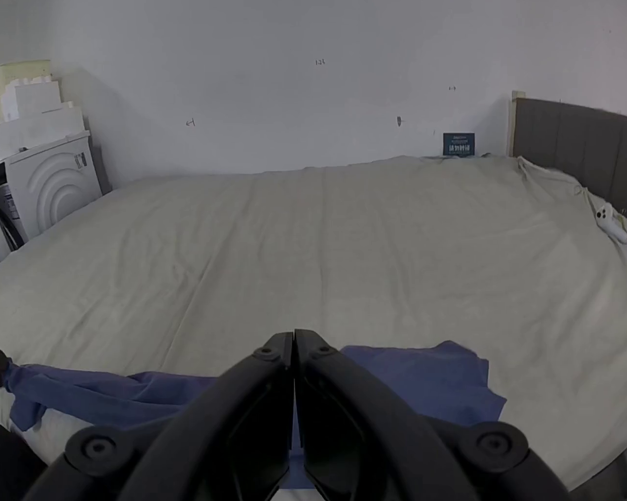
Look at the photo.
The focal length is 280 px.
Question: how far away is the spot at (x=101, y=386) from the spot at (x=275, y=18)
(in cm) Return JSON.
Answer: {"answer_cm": 133.9}

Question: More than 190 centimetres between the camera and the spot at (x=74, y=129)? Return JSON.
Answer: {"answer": false}

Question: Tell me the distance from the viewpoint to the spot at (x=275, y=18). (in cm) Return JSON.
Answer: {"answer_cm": 89.8}

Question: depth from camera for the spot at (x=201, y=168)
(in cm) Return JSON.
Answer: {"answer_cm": 126.0}

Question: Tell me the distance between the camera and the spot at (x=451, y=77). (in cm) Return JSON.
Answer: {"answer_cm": 100.2}

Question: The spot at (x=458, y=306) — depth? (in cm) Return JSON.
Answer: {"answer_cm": 39.2}

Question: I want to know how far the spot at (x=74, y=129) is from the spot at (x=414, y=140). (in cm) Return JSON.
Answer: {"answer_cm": 173.8}

